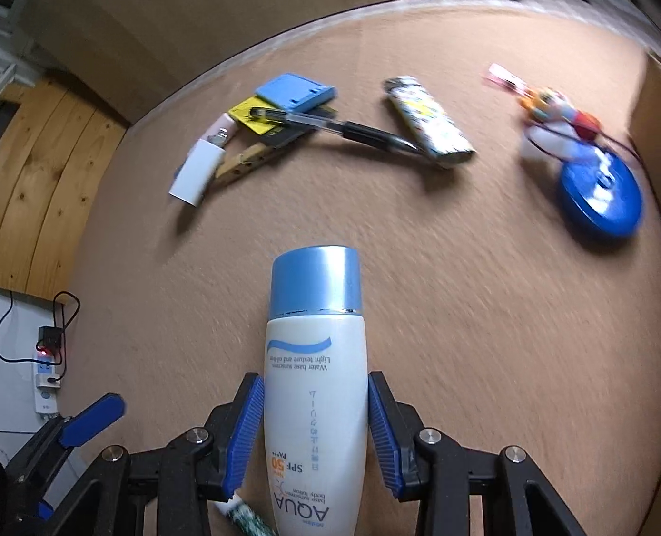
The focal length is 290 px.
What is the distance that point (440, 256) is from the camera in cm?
12.5

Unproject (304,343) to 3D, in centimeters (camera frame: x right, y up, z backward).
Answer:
(-0.9, -2.8, -10.6)

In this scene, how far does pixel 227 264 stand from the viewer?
0.594 feet

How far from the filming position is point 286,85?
0.205 m

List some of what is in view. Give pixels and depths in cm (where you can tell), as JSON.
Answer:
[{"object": "white sunscreen bottle", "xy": [316, 402], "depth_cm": 9.8}, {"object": "keychain toy", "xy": [554, 106]}]

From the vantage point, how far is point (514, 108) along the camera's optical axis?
127 mm

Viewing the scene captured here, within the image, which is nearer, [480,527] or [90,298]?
[480,527]

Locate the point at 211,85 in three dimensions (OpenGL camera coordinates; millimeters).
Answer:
(-142, 235, -296)

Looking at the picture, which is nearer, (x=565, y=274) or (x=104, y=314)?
(x=565, y=274)

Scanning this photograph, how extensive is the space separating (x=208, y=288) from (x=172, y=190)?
76mm

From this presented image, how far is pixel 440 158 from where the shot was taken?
0.121 m

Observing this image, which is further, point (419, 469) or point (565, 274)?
point (565, 274)

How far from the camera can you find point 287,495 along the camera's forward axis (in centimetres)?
9.2

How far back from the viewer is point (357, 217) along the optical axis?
14.9 centimetres

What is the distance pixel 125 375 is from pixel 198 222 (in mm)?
158

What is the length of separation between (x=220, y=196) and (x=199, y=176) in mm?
24

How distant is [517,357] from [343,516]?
9.5 centimetres

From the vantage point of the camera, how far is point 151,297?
0.215 m
